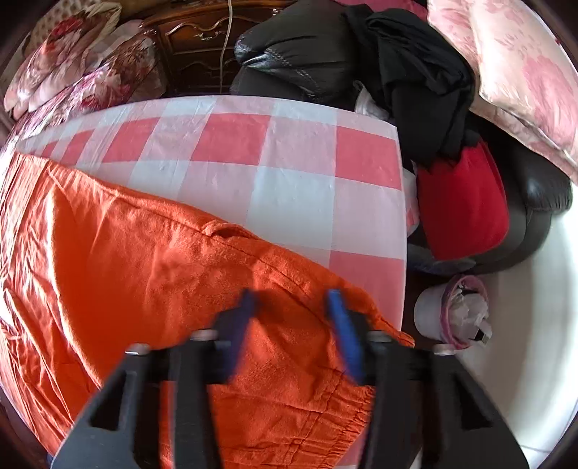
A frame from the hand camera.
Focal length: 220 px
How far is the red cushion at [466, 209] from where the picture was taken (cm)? about 24.6 cm
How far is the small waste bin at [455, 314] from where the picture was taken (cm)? about 50.0 cm
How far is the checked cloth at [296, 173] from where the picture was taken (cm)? about 14.7 cm
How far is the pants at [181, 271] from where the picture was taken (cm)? about 12.1 cm
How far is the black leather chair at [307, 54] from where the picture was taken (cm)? about 24.1 cm
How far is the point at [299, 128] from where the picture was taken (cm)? about 15.9 cm
